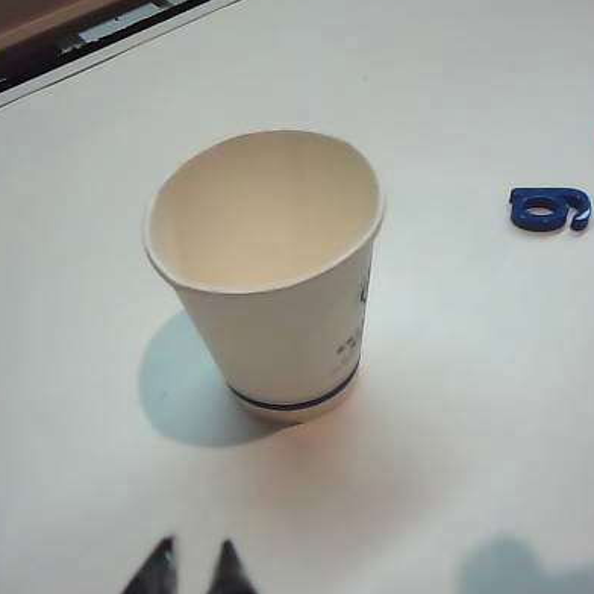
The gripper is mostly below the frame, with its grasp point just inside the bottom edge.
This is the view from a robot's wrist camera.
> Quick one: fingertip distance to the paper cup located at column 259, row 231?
The gap from the gripper tips to the paper cup located at column 259, row 231 is around 163 millimeters.
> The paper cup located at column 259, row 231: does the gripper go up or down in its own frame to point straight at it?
For pointing at the paper cup located at column 259, row 231, the required vertical shift in gripper coordinates is down.
